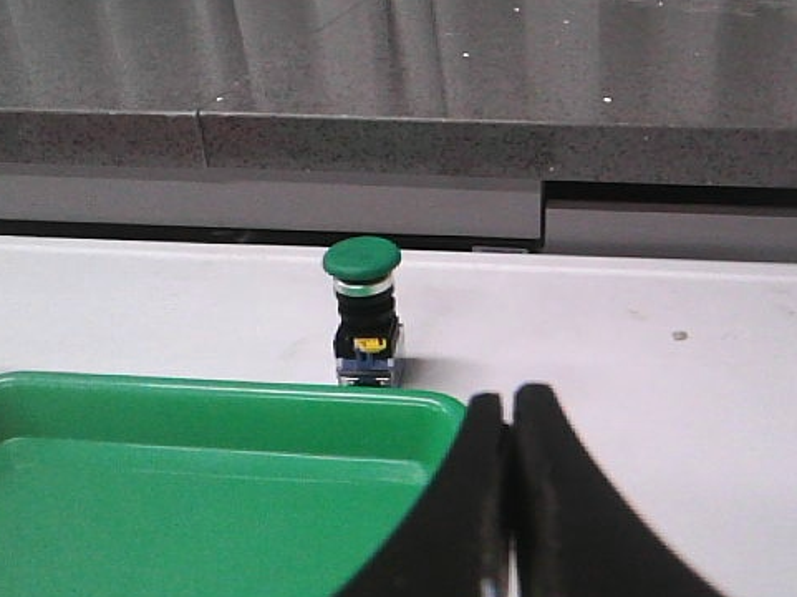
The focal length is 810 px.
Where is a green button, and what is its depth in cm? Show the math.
Position in the image: (360, 259)
Edge pixels: (323, 259), (400, 259)
Span in pixels = 400 - 323 = 77 px
Actual span ≈ 3.7 cm
Distance = focal length × actual span / span in pixels = 810 × 3.7 / 77 = 38.9 cm
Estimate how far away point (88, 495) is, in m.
0.36
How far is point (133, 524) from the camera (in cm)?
34.4
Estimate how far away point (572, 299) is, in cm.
50.7
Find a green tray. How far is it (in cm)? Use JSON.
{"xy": [156, 511], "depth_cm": 35.0}
